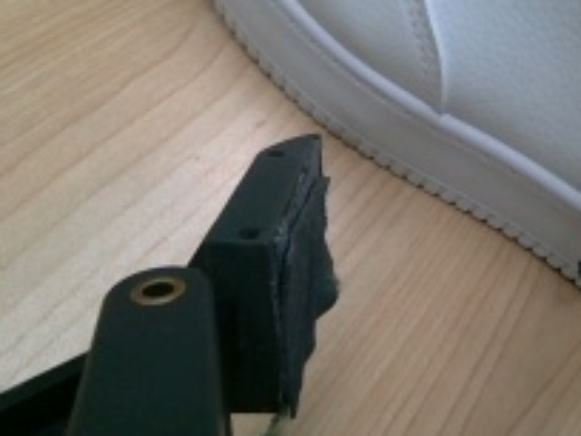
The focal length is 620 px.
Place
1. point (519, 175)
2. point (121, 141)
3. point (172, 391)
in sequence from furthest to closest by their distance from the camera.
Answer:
1. point (121, 141)
2. point (519, 175)
3. point (172, 391)

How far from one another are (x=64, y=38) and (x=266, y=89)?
2.13 inches

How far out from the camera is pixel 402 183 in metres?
0.171

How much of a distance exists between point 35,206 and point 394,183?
0.089m

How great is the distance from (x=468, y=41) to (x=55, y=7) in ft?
0.371

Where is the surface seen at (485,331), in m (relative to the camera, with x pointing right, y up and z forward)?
(0.051, -0.030, 0.158)

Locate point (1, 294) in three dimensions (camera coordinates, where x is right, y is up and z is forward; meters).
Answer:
(-0.062, -0.016, 0.148)

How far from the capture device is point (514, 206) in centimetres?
15.3

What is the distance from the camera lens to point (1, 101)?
165 mm

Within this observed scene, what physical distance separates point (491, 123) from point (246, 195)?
0.074 m

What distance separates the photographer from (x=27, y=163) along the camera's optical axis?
0.524 ft

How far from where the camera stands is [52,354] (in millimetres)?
145

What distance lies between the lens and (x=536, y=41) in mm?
124

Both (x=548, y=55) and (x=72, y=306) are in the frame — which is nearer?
(x=548, y=55)

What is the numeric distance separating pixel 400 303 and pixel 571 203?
5.0 cm

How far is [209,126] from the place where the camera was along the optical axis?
0.169 m

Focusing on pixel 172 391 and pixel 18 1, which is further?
pixel 18 1

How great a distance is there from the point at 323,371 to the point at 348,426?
0.014 meters

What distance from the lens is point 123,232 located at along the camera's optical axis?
0.513ft

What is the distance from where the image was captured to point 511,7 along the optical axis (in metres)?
0.124

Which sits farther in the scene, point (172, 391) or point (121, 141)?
point (121, 141)

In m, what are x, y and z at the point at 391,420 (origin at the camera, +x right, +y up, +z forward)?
(0.024, -0.048, 0.147)

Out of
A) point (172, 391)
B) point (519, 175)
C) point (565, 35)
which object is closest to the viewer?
point (172, 391)
